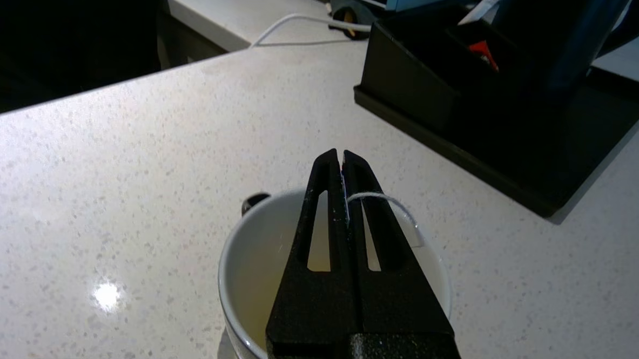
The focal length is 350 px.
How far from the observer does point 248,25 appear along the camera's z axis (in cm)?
58.3

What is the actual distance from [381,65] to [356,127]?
7.1 centimetres

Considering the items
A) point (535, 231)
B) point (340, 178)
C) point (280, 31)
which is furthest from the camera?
point (280, 31)

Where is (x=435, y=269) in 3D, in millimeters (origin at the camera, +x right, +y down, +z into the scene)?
(48, 37, 145)

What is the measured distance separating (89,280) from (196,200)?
0.09 m

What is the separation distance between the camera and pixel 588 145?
38.5 centimetres

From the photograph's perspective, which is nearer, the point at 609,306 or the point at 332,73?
the point at 609,306

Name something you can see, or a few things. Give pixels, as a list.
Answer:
- water [257,274]

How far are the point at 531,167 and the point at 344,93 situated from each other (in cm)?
22.0

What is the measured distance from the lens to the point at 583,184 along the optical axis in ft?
1.14

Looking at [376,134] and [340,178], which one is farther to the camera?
[376,134]

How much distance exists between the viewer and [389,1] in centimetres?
58.1

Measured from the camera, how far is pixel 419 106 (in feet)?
1.18

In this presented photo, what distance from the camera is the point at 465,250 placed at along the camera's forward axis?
275 millimetres

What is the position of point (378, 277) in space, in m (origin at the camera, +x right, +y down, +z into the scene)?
(0.013, 0.022, 0.078)

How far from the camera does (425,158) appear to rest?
356 mm

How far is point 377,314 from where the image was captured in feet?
0.23

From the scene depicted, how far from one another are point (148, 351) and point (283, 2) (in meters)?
0.65
